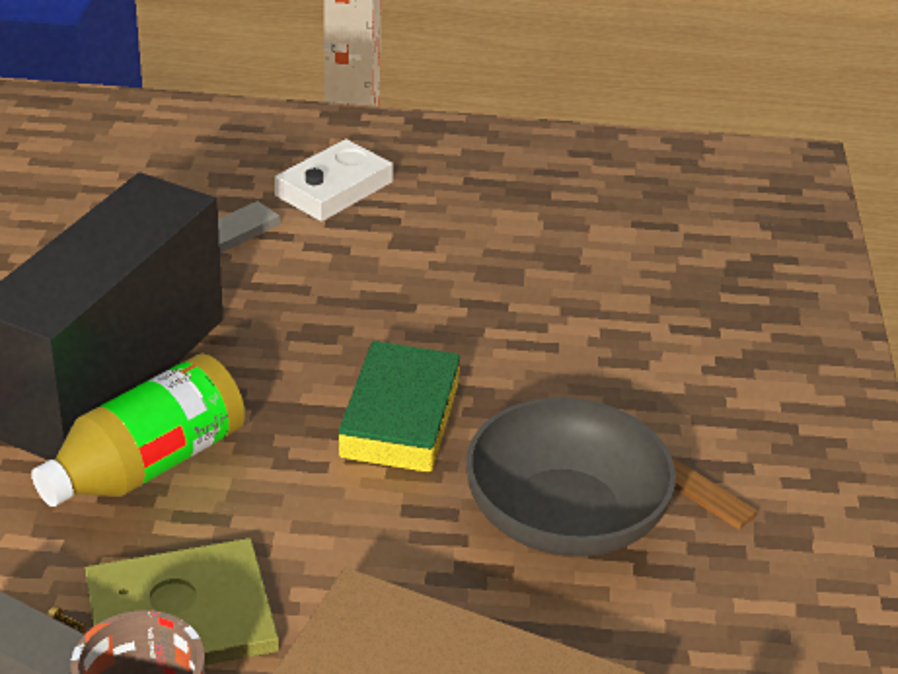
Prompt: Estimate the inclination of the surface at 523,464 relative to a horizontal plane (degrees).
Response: ~29 deg

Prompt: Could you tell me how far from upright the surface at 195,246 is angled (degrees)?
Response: ~0 deg

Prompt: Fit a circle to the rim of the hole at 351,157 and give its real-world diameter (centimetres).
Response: ~3 cm

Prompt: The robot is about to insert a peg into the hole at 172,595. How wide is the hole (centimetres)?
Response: ~3 cm

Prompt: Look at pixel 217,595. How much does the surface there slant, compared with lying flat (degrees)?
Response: ~0 deg

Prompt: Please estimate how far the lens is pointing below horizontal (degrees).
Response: ~38 deg

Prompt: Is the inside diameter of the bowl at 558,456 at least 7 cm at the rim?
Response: Yes

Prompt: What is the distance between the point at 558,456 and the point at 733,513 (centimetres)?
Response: ~13 cm

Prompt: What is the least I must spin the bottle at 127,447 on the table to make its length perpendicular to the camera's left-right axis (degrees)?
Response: ~43 deg

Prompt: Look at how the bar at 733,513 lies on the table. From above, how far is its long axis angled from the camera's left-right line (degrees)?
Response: ~44 deg

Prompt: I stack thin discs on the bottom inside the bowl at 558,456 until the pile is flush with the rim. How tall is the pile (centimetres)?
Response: ~4 cm

